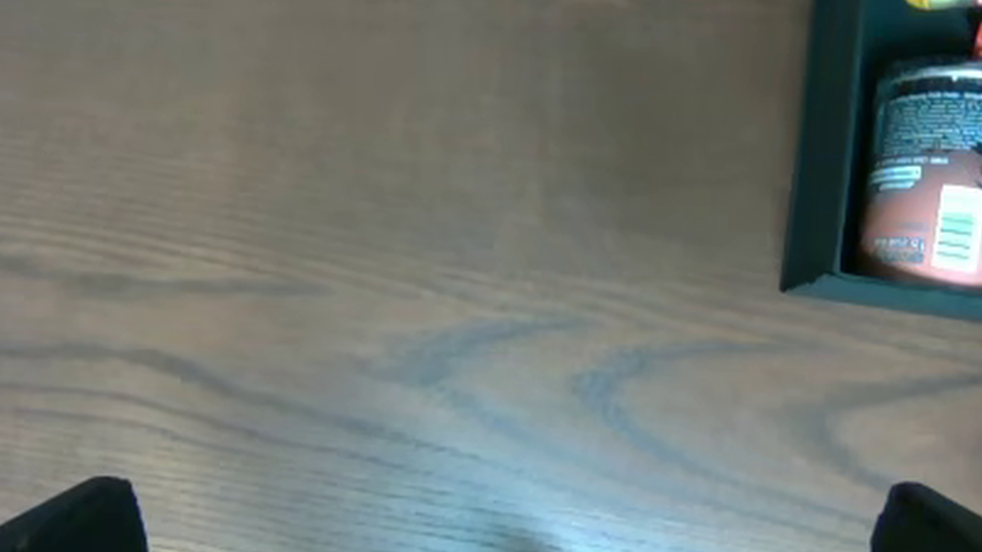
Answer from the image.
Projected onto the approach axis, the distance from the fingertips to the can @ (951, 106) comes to 0.271 meters.
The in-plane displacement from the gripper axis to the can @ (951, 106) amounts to 0.201 meters right and 0.028 meters down.
